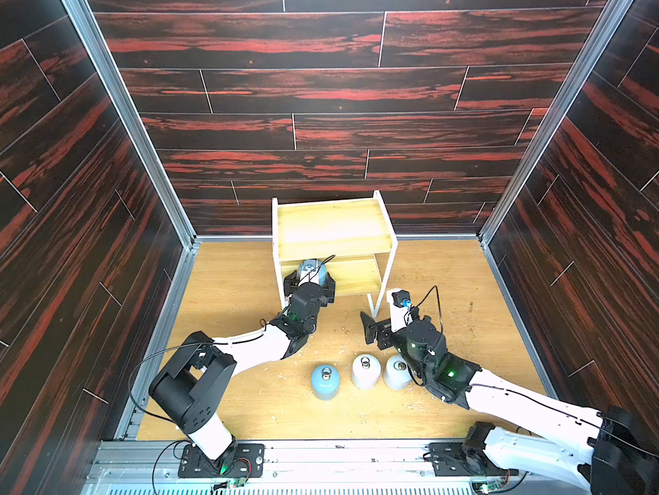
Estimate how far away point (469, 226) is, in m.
1.245
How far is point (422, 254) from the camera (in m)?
1.179
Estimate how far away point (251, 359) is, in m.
0.555
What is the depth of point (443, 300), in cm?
106.5
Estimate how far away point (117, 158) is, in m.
0.842
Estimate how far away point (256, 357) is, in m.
0.568
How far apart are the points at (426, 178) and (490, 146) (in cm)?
20.3
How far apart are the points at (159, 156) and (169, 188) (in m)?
0.115
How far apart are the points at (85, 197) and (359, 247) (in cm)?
65.3
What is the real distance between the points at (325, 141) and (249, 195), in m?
0.336
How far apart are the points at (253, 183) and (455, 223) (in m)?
0.785
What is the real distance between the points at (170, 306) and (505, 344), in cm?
110.8
